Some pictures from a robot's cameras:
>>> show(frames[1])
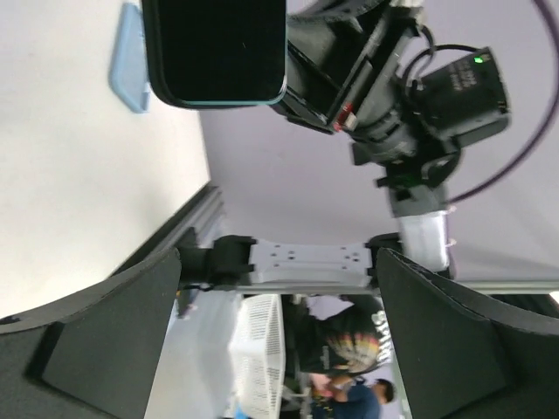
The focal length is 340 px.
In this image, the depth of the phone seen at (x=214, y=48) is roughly 6.5 inches.
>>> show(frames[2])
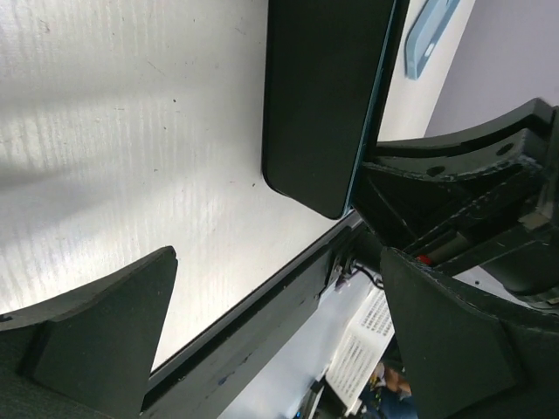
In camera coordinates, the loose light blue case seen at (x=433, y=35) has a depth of 17.3 inches.
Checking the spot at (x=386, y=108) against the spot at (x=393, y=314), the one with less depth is the spot at (x=393, y=314).
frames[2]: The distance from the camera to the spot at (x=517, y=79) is 24.1 inches.
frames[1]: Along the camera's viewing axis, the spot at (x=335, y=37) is 8.3 inches out.
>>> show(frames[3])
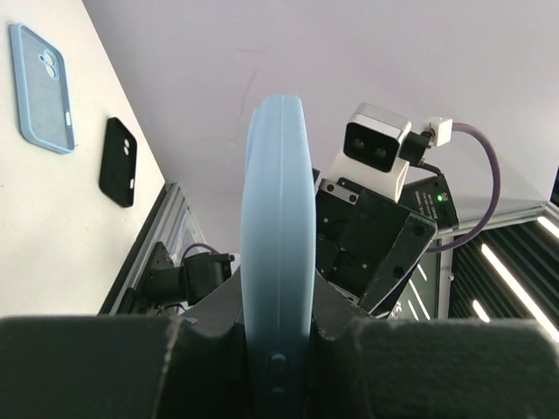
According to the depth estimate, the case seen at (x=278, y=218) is 2.6 inches from the camera.
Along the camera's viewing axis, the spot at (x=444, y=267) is 157.7 inches out.
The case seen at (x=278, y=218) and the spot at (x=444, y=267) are 174.2 inches apart.
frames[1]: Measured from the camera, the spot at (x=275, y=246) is 22.5 inches away.
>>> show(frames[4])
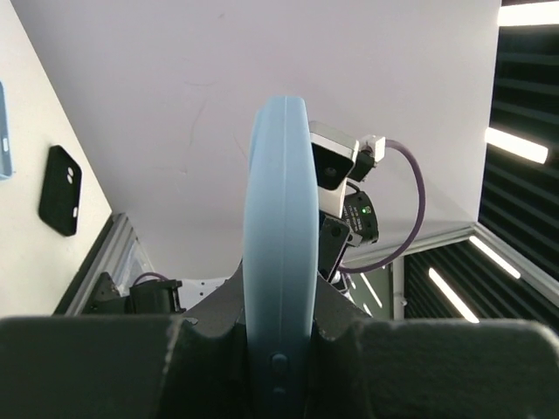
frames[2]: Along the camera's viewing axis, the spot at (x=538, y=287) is 6.7 inches out.
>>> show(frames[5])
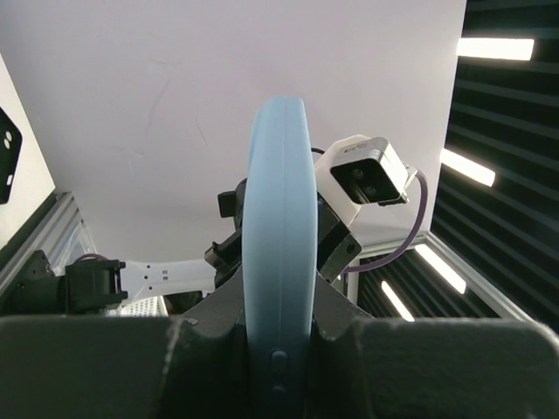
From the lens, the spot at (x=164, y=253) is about 34.5 inches away.
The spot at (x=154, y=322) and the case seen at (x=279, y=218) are 1.3 inches apart.
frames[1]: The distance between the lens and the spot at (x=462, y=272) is 34.6 inches.
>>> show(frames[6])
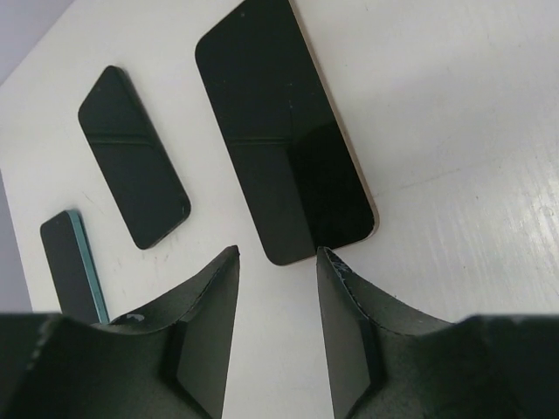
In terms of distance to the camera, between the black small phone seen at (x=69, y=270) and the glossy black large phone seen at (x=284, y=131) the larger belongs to the black small phone.
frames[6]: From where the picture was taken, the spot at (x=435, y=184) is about 6.7 inches away.
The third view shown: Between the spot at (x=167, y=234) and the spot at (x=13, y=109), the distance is 14.7 inches.
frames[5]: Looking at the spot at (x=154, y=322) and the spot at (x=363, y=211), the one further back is the spot at (x=363, y=211).
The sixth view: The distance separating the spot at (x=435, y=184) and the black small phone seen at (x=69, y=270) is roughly 13.5 inches.
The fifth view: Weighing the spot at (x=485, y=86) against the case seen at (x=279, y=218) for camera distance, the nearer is the case seen at (x=279, y=218).
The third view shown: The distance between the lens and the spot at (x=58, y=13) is 19.7 inches.
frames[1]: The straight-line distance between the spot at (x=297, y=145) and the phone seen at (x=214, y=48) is 25.6 inches.
